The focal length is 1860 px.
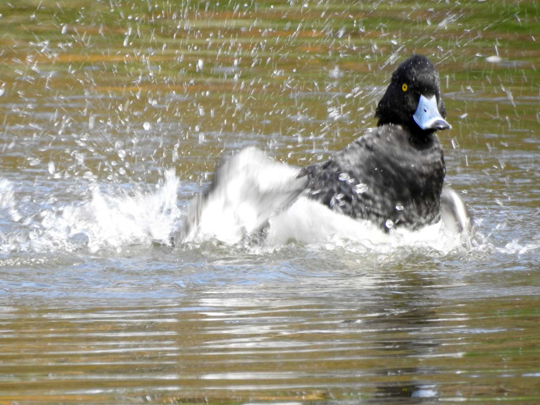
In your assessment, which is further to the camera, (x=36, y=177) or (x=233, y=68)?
(x=233, y=68)

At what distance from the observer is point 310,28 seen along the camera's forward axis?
21720 mm

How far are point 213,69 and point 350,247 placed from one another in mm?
10316

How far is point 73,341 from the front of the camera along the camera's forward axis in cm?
636

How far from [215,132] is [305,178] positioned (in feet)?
20.2

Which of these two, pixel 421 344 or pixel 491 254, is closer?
pixel 421 344

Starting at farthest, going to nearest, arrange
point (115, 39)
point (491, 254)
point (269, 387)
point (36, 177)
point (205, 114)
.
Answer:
point (115, 39)
point (205, 114)
point (36, 177)
point (491, 254)
point (269, 387)

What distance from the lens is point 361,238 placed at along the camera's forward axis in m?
9.39

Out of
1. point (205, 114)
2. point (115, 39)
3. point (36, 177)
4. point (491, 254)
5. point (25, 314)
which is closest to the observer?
point (25, 314)

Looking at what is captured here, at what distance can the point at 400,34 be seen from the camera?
68.0 feet

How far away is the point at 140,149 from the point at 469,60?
5.23 m

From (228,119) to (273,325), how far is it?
33.4 feet

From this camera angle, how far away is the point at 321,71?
751 inches

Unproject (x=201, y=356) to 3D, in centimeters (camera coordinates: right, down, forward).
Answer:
(-22, 49, 591)

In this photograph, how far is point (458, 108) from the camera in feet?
55.1

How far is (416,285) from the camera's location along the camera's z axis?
8.16 m

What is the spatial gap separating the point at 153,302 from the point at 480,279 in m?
1.60

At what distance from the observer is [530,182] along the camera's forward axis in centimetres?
1312

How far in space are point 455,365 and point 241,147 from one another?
963 centimetres

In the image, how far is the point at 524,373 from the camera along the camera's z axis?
5537 millimetres

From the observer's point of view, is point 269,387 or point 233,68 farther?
point 233,68

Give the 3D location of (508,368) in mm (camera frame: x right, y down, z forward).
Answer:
(722, 504, 5627)

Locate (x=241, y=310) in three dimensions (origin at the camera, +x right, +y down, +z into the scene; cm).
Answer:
(-11, 42, 717)
